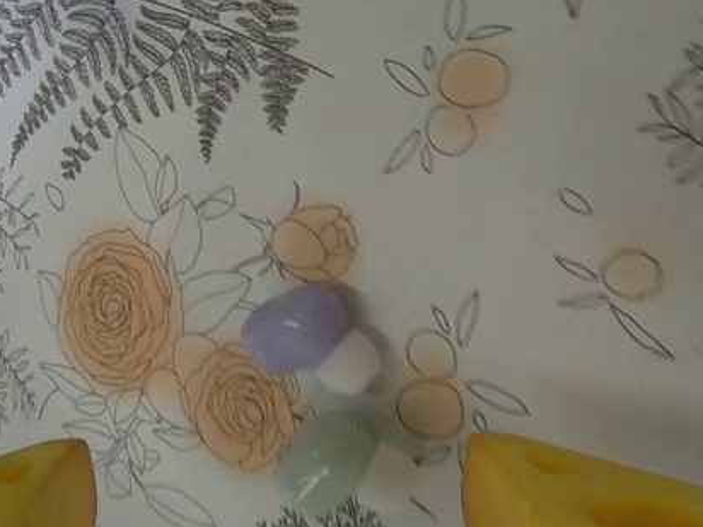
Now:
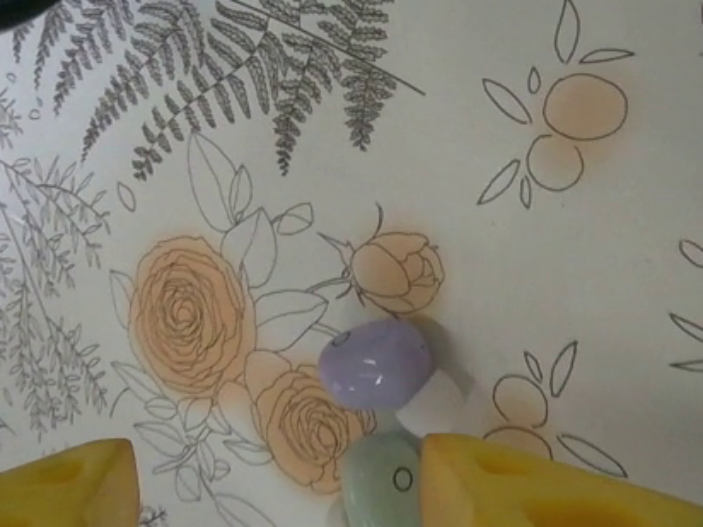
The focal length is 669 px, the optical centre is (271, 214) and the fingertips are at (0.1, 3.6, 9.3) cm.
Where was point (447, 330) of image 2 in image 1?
[362, 293]
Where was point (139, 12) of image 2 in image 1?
[67, 19]
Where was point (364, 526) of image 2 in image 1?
[292, 497]
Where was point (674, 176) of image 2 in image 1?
[552, 133]
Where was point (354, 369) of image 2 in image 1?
[275, 336]
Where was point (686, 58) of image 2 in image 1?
[554, 30]
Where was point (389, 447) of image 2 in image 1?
[314, 412]
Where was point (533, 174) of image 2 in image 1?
[432, 142]
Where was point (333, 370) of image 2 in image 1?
[256, 339]
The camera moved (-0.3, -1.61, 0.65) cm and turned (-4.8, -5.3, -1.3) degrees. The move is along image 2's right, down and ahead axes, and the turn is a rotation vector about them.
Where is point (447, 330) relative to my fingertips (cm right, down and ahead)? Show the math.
In image 1: (362, 293)
Lens distortion: small
With the camera's turn undone = (362, 293) rotated by (4.8, 5.3, 1.3) degrees = (424, 240)
Parallax in y = 240 − 330 = -90 px
Pixels from centre = 240 − 214 = 26 px
Depth = (focal length × move down − pixels from centre × move ahead) / parallax = (669 × (-1.61) − 26 × 0.65) / (-90) = (-1077.09 − 16.9) / (-90) = -1093.99 / (-90) = 12.2 cm
Right of the camera = (x − centre x) × depth / focal length = (447 − 271) × 12.2 / 669 = 3.2 cm
Down from the camera = (y − centre y) × depth / focal length = (330 − 214) × 12.2 / 669 = 2.1 cm
From the fingertips = (right, down, depth) − fingertips = (3.2, 2.1, 12.2) − (0.1, 3.6, 9.3) = (3.1, -1.5, 2.9) cm
Between the fingers? no
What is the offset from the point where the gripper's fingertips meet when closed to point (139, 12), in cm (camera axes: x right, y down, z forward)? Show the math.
In image 1: (67, 19)
Lens distortion: small
With the camera's turn undone = (67, 19) rotated by (4.8, 5.3, 1.3) degrees = (133, -42)
Parallax in y = -42 − 12 = -54 px
Pixels from centre = -42 − 214 = -256 px
Depth = (focal length × move down − pixels from centre × move ahead) / parallax = (669 × (-1.61) − (-256) × 0.65) / (-54) = (-1077.09 − (-166.4)) / (-54) = -910.69 / (-54) = 16.9 cm
Right of the camera = (x − centre x) × depth / focal length = (139 − 271) × 16.9 / 669 = -3.3 cm
Down from the camera = (y − centre y) × depth / focal length = (12 − 214) × 16.9 / 669 = -5.1 cm
From the fingertips = (right, down, depth) − fingertips = (-3.3, -5.1, 16.9) − (0.1, 3.6, 9.3) = (-3.4, -8.7, 7.6) cm
Between the fingers? no
